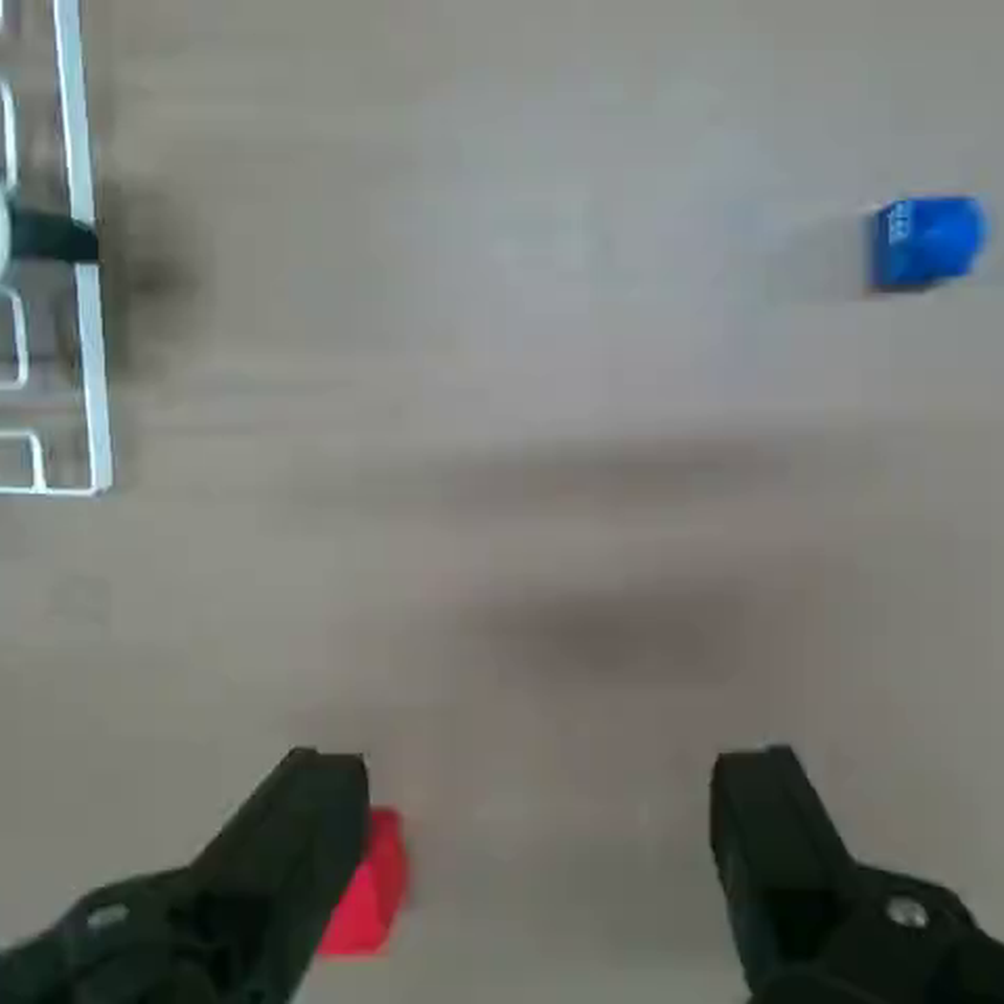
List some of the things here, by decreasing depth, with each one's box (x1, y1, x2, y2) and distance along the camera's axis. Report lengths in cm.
1. red block: [318, 807, 408, 956], 37.4 cm
2. blue block: [872, 197, 987, 291], 31.4 cm

